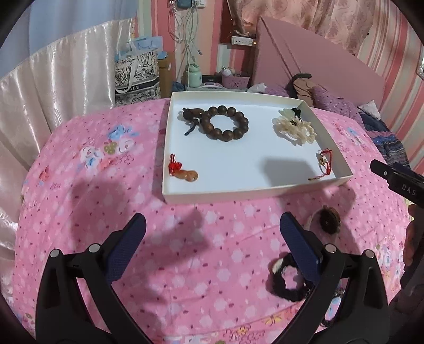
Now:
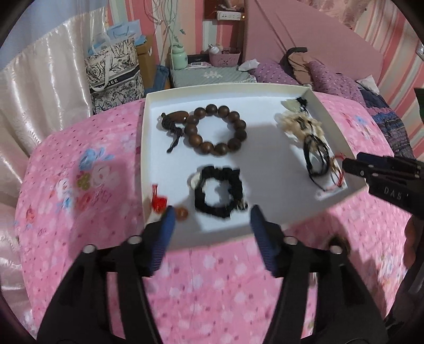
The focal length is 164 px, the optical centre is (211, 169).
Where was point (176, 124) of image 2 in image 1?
[194, 117]
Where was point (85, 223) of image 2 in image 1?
[104, 179]
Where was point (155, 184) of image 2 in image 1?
[173, 154]
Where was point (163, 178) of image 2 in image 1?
[179, 151]
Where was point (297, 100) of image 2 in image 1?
[292, 109]
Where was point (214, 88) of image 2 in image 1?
[225, 95]
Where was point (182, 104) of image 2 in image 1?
[199, 104]
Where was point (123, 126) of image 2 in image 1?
[149, 114]
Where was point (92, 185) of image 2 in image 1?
[117, 151]
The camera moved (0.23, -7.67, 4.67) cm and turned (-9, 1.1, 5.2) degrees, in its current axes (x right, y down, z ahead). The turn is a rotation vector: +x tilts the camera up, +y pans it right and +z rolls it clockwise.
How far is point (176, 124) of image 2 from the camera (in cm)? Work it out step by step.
Same point in image 1: (194, 117)
Lens distortion: small
Corrected for the turn = (194, 117) rotated by (9, -1.1, -5.2) degrees = (183, 89)
Parallax in y = 89 - 124 = -35 px
Pixels from centre = 89 - 169 = -80 px
Depth = (focal length · move down - pixels from centre · move ahead) / parallax = (164 · (-7.67) - (-80) · 4.67) / (-35) = (-1257.88 - (-373.6)) / (-35) = -884.28 / (-35) = 25.3 cm
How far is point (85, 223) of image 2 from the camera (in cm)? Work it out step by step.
Same point in image 1: (104, 179)
Lens distortion: too large to triangulate
Depth ≈ 16.6 cm
